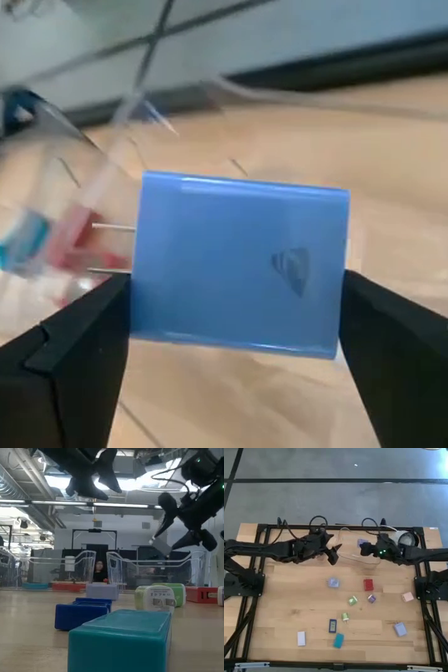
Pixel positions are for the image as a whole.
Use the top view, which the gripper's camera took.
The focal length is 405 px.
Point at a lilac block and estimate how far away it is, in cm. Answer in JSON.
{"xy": [238, 269], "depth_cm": 10.3}
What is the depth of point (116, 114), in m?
0.428
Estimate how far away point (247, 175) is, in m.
0.308
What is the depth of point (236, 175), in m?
0.316
